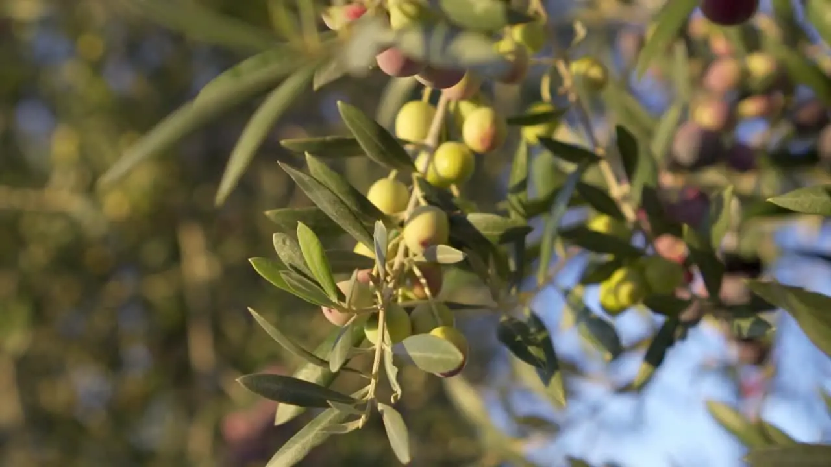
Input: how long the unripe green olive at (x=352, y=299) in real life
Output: 0.7 inches
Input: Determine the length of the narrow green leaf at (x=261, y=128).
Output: 2.2 inches
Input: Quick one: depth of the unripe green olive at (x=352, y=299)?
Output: 14.0 inches
